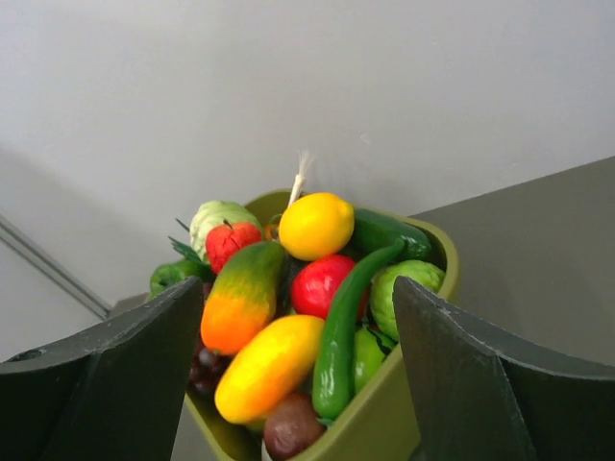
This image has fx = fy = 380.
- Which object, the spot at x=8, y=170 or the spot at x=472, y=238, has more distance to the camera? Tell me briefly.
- I'd go with the spot at x=8, y=170.
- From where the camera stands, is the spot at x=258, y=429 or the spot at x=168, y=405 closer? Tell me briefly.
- That would be the spot at x=168, y=405.
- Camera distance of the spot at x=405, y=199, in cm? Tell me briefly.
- Somewhere near 64.1 cm.
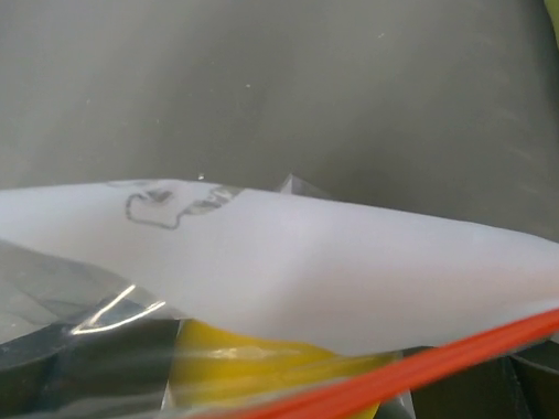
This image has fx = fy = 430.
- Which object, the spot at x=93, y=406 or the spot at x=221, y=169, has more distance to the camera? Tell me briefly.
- I'd go with the spot at x=221, y=169.
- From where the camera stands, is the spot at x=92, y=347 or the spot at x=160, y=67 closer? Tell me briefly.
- That would be the spot at x=92, y=347.
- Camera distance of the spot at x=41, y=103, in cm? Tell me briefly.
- Somewhere near 20.1 cm.
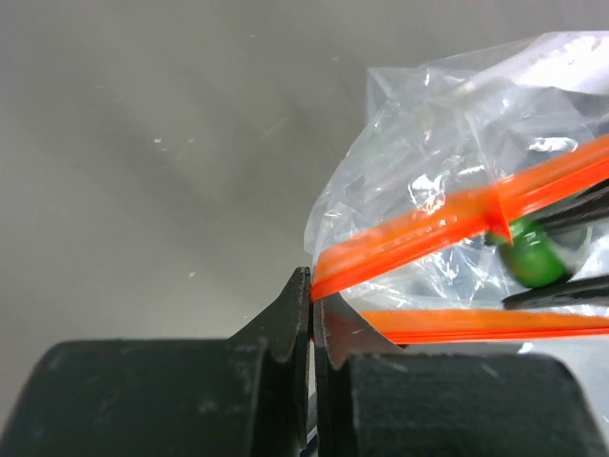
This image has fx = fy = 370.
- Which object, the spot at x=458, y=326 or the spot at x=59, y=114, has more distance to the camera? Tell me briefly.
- I'd go with the spot at x=59, y=114.
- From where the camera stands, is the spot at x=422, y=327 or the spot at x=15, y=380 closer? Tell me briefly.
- That would be the spot at x=422, y=327.
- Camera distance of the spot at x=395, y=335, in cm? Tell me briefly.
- Somewhere near 13.9 cm.
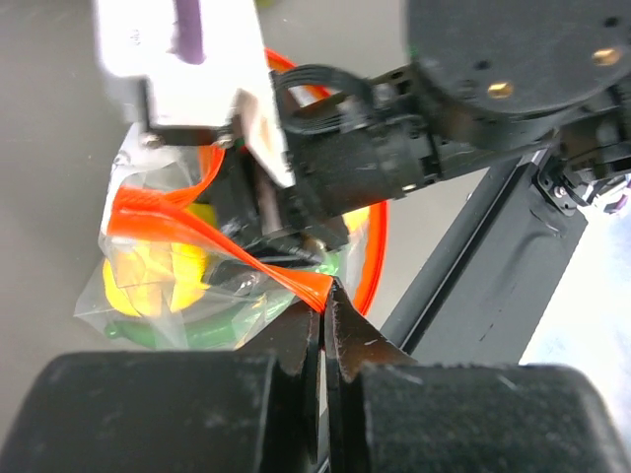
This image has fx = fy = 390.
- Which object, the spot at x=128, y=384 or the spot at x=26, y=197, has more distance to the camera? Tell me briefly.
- I'd go with the spot at x=26, y=197.
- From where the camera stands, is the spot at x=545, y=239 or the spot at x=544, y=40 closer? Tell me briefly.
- That would be the spot at x=544, y=40.
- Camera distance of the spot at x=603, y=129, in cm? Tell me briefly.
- Somewhere near 15.1 cm.
